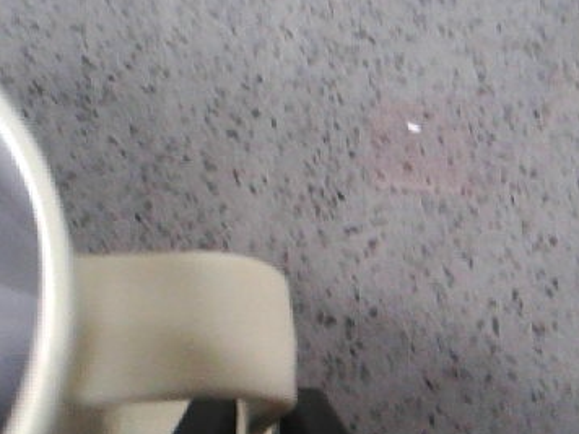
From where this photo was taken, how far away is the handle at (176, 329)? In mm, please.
It's roughly 96 mm from the lens.
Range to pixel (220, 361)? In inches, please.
Somewhere near 3.8 in.
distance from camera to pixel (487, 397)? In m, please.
Maybe 0.190 m.
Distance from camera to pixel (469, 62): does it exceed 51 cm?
No
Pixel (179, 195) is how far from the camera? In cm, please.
20.5 cm, roughly.
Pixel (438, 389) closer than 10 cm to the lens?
No
